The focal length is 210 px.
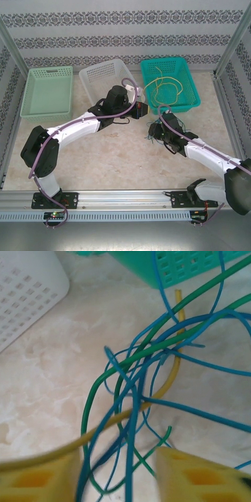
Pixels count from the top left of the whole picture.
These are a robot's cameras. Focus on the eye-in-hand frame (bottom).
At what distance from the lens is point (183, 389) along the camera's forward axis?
0.172m

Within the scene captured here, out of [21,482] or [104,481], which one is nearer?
[21,482]

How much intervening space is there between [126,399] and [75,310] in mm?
121

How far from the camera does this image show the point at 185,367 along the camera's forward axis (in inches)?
6.89

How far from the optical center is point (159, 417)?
17.5cm

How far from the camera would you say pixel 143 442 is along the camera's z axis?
0.176 metres

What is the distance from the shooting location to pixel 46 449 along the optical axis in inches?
8.28

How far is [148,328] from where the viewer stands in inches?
7.48

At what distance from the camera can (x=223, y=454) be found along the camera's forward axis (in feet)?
0.499

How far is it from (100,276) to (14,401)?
6.97 inches

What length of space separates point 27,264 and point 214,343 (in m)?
0.166

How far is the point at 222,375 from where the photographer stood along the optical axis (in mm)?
163

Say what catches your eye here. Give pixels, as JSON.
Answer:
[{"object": "yellow cable", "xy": [4, 464]}]

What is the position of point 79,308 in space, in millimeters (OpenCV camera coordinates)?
(-52, -77, 231)

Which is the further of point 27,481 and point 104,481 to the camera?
point 104,481

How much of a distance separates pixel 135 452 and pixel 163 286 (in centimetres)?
14.7

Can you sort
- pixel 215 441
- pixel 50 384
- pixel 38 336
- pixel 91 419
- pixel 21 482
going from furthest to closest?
pixel 38 336 > pixel 50 384 > pixel 91 419 > pixel 215 441 > pixel 21 482

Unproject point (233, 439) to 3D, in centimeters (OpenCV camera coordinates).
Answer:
(7.9, 4.6, 15.2)
